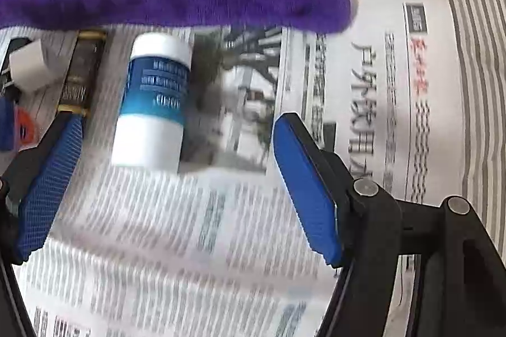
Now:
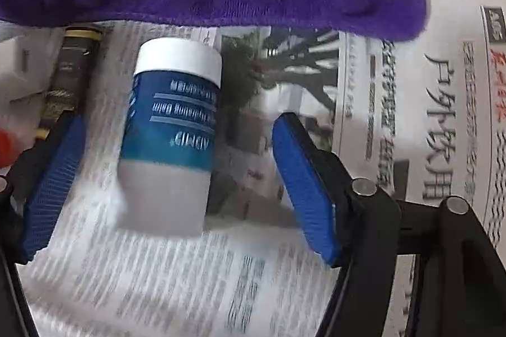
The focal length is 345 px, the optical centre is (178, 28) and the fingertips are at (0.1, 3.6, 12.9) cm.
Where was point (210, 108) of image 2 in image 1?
[182, 81]
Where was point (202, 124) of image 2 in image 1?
[175, 91]
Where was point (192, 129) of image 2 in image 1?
[168, 94]
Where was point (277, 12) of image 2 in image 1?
[235, 15]
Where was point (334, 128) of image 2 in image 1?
[276, 98]
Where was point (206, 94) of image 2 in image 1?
[179, 72]
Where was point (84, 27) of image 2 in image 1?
[93, 30]
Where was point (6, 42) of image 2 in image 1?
[32, 44]
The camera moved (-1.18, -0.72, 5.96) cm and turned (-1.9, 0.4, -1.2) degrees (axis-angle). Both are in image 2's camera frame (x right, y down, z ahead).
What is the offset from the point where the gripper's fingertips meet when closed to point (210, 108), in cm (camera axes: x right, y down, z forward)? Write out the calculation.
In image 1: (182, 81)
Lens distortion: small
With the camera's turn undone = (182, 81) rotated by (1.9, -0.4, 1.2) degrees = (179, 69)
Disparity in y = 69 - 108 = -39 px
Pixels from centre = 69 - 28 = 41 px
Depth = (focal length * move down - pixels from centre * move ahead) / disparity = (345 * (-0.72) - 41 * 5.96) / (-39) = (-248.4 - 244.36) / (-39) = -492.76 / (-39) = 12.6 cm
Right of the camera = (x - centre x) * depth / focal length = (210 - 178) * 12.6 / 345 = 1.2 cm
Down from the camera = (y - centre y) * depth / focal length = (108 - 28) * 12.6 / 345 = 2.9 cm
From the fingertips = (right, down, depth) - fingertips = (1.2, 2.9, 12.6) - (0.1, 3.6, 12.9) = (1.1, -0.7, -0.3) cm
Would the fingertips close on that exact spot? yes
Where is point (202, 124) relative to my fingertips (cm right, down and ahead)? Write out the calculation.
In image 1: (175, 91)
Lens distortion: small
With the camera's turn undone = (175, 91) rotated by (1.9, -0.4, 1.2) degrees = (171, 79)
Disparity in y = 79 - 124 = -45 px
Pixels from centre = 79 - 28 = 51 px
Depth = (focal length * move down - pixels from centre * move ahead) / disparity = (345 * (-0.72) - 51 * 5.96) / (-45) = (-248.4 - 303.96) / (-45) = -552.36 / (-45) = 12.3 cm
Right of the camera = (x - centre x) * depth / focal length = (202 - 178) * 12.3 / 345 = 0.9 cm
Down from the camera = (y - centre y) * depth / focal length = (124 - 28) * 12.3 / 345 = 3.4 cm
From the fingertips = (right, down, depth) - fingertips = (0.9, 3.4, 12.3) - (0.1, 3.6, 12.9) = (0.8, -0.2, -0.6) cm
Would the fingertips close on that exact spot? yes
